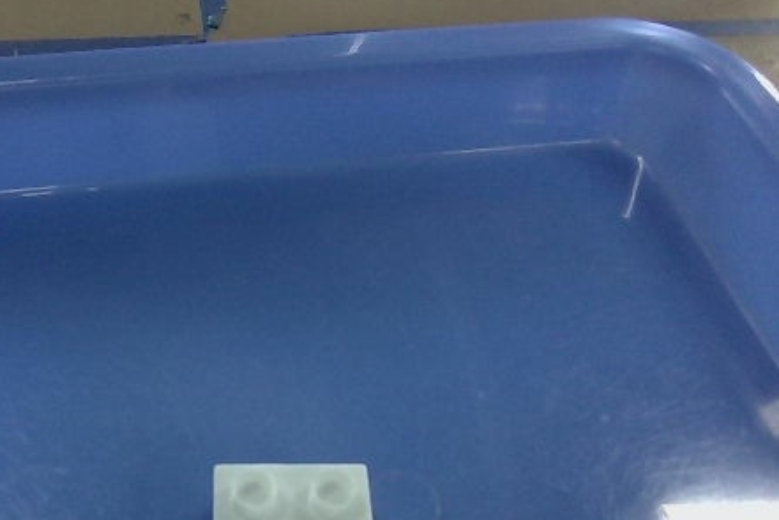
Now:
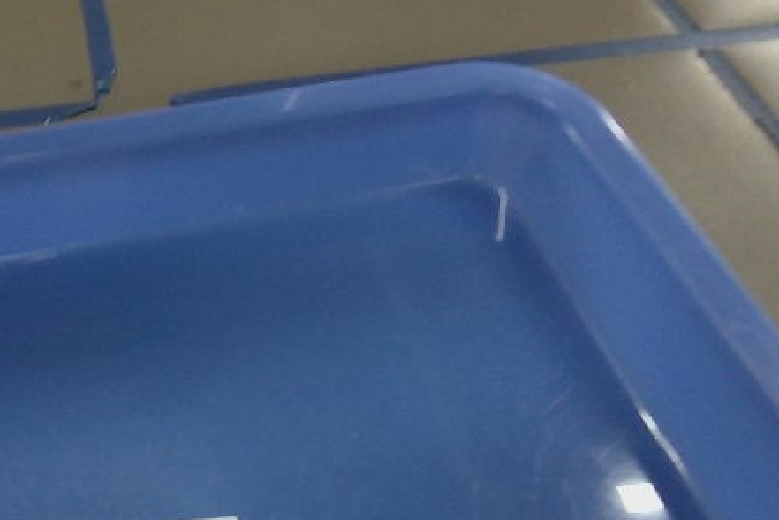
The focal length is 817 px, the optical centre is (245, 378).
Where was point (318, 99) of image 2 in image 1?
[458, 40]
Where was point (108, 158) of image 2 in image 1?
[232, 81]
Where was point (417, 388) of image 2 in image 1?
[550, 352]
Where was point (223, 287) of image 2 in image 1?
[340, 231]
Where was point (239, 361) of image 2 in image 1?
[357, 308]
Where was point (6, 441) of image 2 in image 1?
[106, 368]
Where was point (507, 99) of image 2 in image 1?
[659, 58]
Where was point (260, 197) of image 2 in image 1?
[383, 141]
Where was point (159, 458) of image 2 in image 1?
[271, 400]
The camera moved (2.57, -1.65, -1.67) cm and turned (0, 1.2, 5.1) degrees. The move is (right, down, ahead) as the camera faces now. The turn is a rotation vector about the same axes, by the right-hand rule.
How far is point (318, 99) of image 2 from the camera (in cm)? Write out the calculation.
Same point in image 1: (458, 40)
Lens distortion: small
Corrected for the turn = (458, 40) rotated by (0, -1.2, -5.1) degrees = (409, 25)
Parallax in x = 409 - 318 = 91 px
Pixels from centre = 409 - 245 = 164 px
Depth = (focal length · move right - pixels from centre · move ahead) / parallax = (817 · 2.57 - 164 · (-1.67)) / 91 = (2099.69 - (-273.88)) / 91 = 2373.57 / 91 = 26.1 cm
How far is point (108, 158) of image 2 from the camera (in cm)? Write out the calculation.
Same point in image 1: (232, 81)
Lens distortion: small
Corrected for the turn = (232, 81) rotated by (0, -1.2, -5.1) degrees = (189, 84)
Parallax in x = 189 - 108 = 81 px
Pixels from centre = 189 - 245 = -56 px
Depth = (focal length · move right - pixels from centre · move ahead) / parallax = (817 · 2.57 - (-56) · (-1.67)) / 81 = (2099.69 - 93.52) / 81 = 2006.17 / 81 = 24.8 cm
